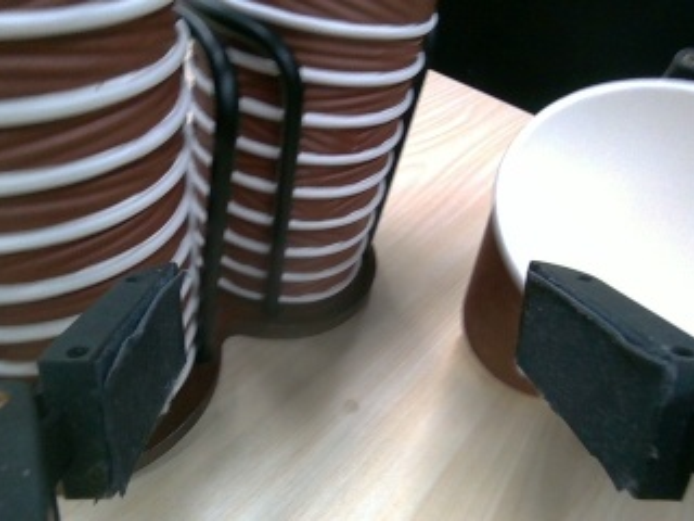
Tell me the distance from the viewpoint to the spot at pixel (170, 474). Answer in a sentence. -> The depth of the spot at pixel (170, 474) is 16.1 cm.
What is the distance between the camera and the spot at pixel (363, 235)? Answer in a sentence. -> The spot at pixel (363, 235) has a depth from the camera of 21.1 cm.
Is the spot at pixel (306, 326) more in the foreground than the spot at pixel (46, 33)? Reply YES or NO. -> NO
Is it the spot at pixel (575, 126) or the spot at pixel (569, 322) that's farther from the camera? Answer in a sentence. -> Out of the spot at pixel (575, 126) and the spot at pixel (569, 322), the one further from the camera is the spot at pixel (575, 126).
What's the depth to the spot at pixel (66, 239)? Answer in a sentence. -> From the viewpoint of this photo, the spot at pixel (66, 239) is 9.8 cm away.
